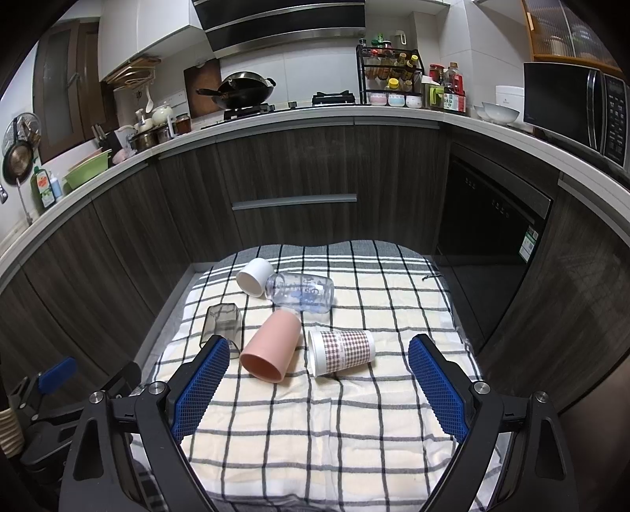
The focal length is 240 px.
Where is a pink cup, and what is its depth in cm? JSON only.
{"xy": [273, 347], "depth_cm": 33.2}
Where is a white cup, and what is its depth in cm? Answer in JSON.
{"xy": [255, 277], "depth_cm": 46.7}
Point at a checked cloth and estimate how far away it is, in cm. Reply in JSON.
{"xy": [315, 414], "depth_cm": 30.3}
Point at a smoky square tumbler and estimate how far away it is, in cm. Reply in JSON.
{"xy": [223, 325], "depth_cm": 42.9}
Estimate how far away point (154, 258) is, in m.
1.000
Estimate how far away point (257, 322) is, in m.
0.453
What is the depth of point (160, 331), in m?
1.023
